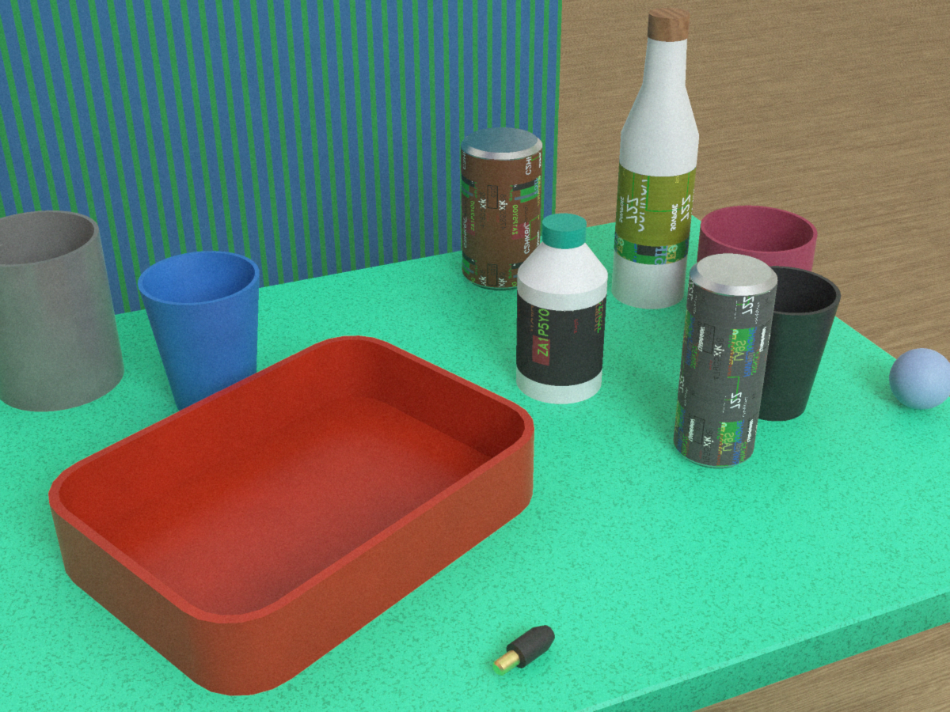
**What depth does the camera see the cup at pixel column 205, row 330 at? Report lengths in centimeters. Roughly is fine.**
~78 centimeters

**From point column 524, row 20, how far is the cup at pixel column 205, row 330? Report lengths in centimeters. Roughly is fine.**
~67 centimeters

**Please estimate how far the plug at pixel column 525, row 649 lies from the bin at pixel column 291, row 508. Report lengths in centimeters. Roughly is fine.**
~19 centimeters

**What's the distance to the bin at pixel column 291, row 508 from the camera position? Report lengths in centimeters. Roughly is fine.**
~73 centimeters

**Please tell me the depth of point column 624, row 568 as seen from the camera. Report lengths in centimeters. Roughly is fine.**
~69 centimeters

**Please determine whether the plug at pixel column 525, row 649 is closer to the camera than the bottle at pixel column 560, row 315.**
yes

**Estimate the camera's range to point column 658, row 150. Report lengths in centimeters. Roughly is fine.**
~89 centimeters

